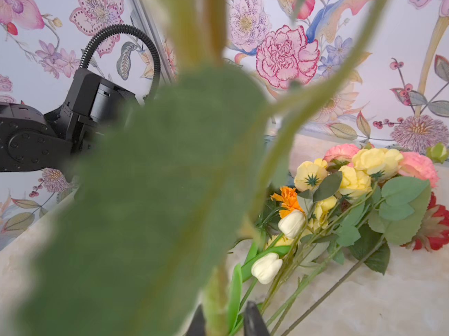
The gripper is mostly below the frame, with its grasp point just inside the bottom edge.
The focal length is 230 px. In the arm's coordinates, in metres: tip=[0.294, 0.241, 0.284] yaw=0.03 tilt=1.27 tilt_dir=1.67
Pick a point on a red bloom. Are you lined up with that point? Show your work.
Red bloom: pixel (431, 238)
Where the gripper would land, going straight down: (227, 319)
Gap right in the picture: about 0.251 m
Gap up in the picture: about 0.162 m
Picture right, in the arm's axes = (cos(yaw), sin(yaw)) = (cos(0.03), sin(0.03)) = (1.000, 0.030)
Picture up, in the arm's axes = (-sin(yaw), cos(yaw)) = (-0.030, 1.000)
Move = gap right * picture right + gap up * picture up = 0.251 * (1.000, 0.030) + 0.162 * (-0.030, 1.000) = (0.246, 0.170) m
New position = tip + move = (0.294, 0.241) + (0.246, 0.170) = (0.540, 0.411) m
Distance to move = sqrt(0.246^2 + 0.170^2) = 0.299 m
Lined up (within 0.02 m)? 0.299 >= 0.02, so no
